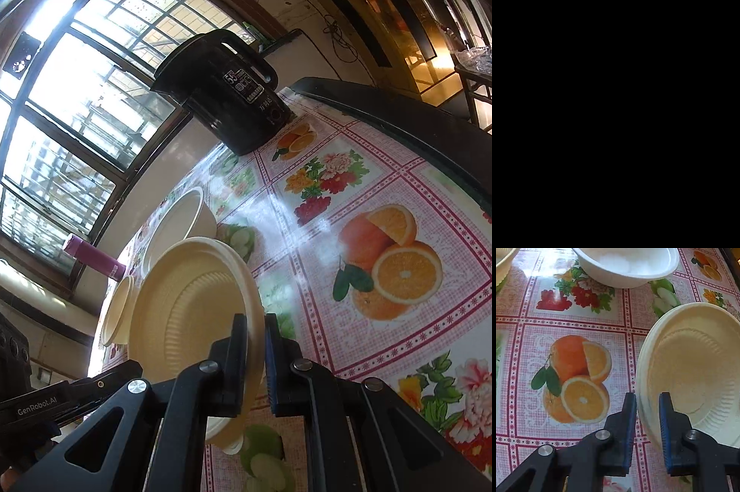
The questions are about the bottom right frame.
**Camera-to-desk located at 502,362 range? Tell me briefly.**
I'd estimate 16.7 cm.

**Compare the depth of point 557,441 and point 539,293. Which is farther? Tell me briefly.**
Point 539,293 is further.

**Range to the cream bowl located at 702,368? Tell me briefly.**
That's 18.5 cm.

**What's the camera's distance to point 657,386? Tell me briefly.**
About 16.6 cm.

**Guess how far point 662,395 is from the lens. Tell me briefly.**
Estimated at 11.4 cm.

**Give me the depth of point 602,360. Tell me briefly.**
Looks like 19.9 cm.

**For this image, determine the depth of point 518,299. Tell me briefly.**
I'd estimate 19.0 cm.

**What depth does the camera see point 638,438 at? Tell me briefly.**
Looks like 18.3 cm.

